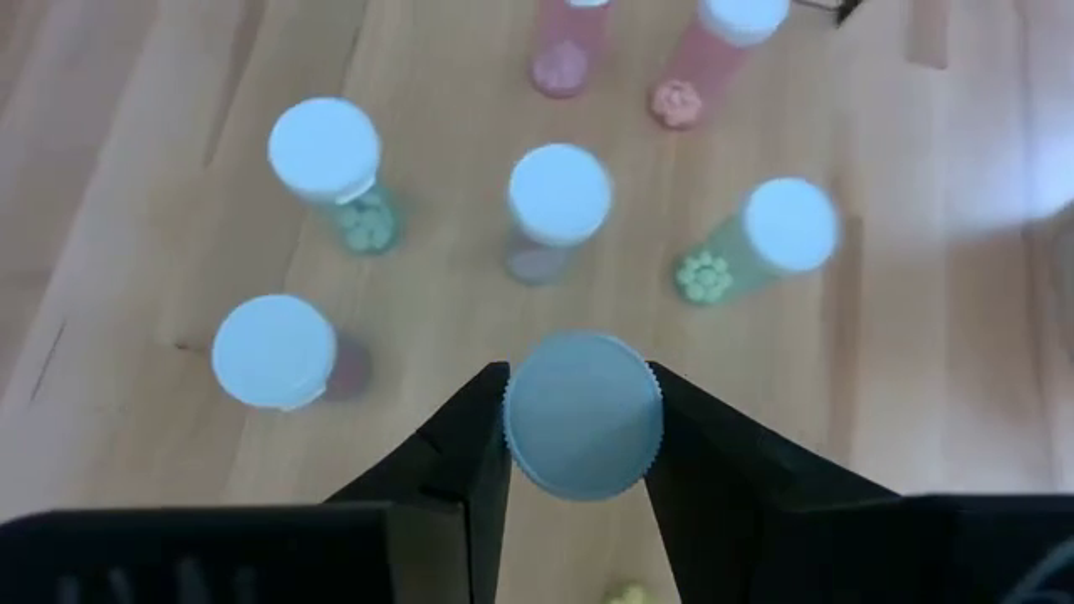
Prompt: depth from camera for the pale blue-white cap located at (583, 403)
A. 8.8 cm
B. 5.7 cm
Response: A

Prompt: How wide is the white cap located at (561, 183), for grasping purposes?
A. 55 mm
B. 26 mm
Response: B

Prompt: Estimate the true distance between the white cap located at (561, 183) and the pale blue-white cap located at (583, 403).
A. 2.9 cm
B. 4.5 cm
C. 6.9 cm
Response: C

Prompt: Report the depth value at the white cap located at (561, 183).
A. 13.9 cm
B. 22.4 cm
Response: A

